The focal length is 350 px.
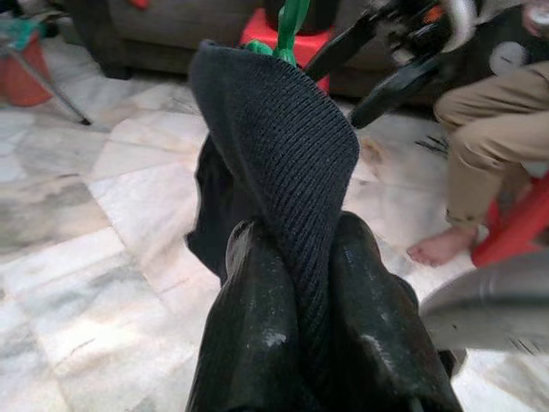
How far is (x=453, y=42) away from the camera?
0.212 meters

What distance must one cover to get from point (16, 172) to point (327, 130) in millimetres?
1347

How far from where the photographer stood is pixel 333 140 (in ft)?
0.237

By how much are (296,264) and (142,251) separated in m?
0.993

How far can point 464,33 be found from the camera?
0.678ft

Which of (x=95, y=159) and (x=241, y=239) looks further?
(x=95, y=159)

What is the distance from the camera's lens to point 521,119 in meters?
0.745

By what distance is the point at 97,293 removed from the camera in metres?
0.886

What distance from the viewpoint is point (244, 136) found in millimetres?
76

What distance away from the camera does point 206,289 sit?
3.007 feet

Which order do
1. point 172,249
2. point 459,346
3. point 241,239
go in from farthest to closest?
point 172,249, point 459,346, point 241,239

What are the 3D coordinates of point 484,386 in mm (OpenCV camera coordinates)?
(488, 427, 815)

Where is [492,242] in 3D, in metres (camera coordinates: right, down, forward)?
(0.610, 0.103, 0.976)

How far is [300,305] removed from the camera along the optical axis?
0.061m

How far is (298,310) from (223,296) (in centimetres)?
1.4

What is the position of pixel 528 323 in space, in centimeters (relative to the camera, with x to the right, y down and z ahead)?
(22.7, 10.6, 31.1)

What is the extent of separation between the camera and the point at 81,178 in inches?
44.00

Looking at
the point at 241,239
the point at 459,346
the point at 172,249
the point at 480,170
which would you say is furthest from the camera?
the point at 172,249

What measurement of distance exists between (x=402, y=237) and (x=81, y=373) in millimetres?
935

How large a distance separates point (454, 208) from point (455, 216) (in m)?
0.030

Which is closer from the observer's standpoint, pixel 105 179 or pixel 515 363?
pixel 515 363
